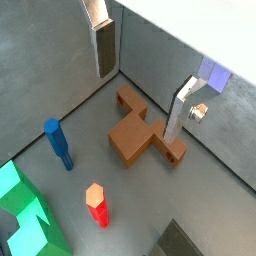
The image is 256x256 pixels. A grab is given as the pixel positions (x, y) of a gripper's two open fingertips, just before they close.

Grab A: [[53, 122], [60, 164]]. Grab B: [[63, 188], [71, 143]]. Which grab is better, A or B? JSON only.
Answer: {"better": "A", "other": "finger_hits_object"}

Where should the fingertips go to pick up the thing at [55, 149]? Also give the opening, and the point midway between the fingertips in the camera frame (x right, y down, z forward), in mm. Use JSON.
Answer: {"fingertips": [[45, 150], [70, 131]], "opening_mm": 44, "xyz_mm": [-108, 14, 252]}

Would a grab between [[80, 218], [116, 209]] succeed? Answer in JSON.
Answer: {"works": true}

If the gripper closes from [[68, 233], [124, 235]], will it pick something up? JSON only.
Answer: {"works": false, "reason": "slips"}

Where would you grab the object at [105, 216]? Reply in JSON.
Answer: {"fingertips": [[82, 217], [113, 195]]}

